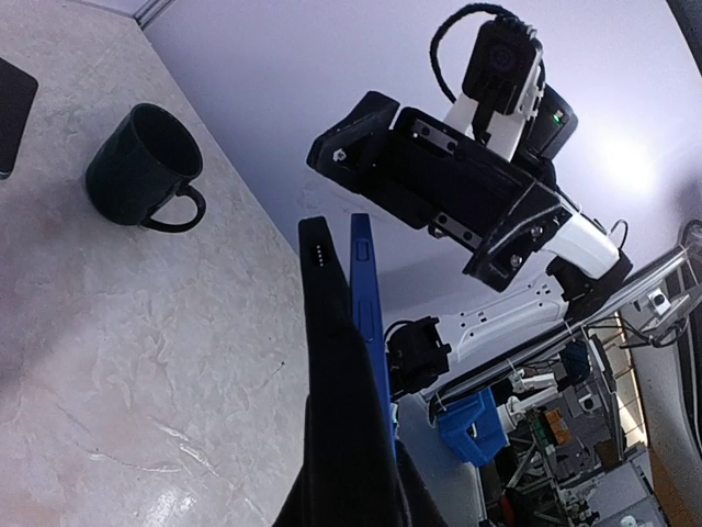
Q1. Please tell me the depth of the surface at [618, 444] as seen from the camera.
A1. 70.4 cm

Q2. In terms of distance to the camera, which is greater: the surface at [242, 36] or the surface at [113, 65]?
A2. The surface at [242, 36]

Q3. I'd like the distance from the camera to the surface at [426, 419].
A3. 76.0 cm

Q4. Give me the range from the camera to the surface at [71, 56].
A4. 34.0 cm

